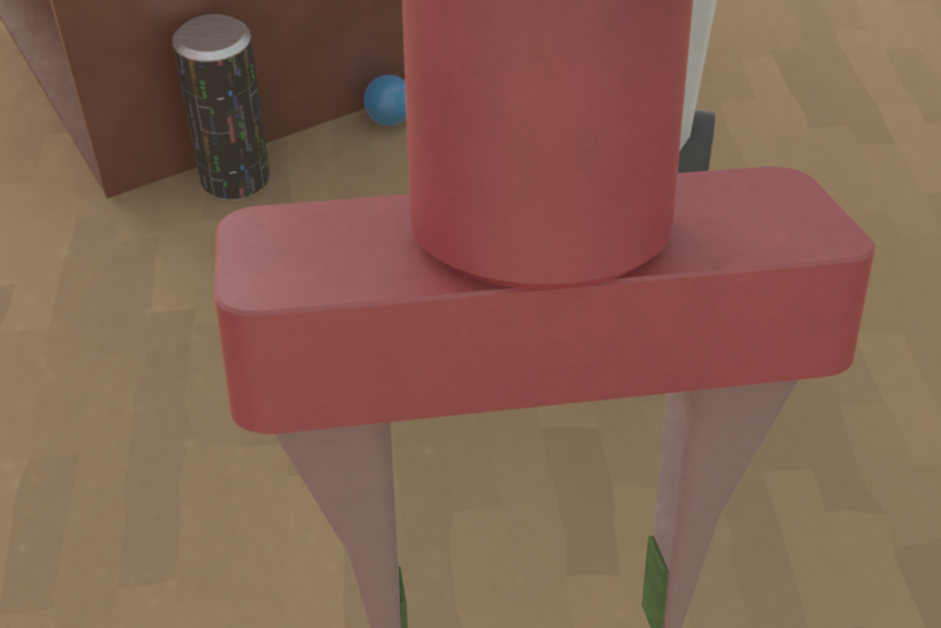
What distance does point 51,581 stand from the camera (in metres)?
0.677

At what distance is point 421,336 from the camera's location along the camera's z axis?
0.236 meters

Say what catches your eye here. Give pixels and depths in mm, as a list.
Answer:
- ball (386, 100): 934 mm

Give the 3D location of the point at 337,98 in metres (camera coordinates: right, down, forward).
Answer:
(-0.107, -0.173, 0.956)

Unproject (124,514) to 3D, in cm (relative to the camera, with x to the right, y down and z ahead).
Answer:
(-20.6, 11.9, 70.9)

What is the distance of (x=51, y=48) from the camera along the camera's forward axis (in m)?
1.017

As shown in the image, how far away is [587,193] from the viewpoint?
0.221 m

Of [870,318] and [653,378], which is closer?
[653,378]

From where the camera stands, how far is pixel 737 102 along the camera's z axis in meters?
0.992

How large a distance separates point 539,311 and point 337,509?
0.072m

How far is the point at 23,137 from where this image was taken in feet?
3.102

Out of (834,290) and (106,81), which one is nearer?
(834,290)

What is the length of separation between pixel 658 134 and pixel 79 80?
26.87 inches

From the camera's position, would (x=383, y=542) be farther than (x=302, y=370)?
Yes

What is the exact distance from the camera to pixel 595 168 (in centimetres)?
21.9

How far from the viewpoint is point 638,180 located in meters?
0.225

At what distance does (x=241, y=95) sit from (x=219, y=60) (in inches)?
1.41

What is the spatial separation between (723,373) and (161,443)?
55.4 cm
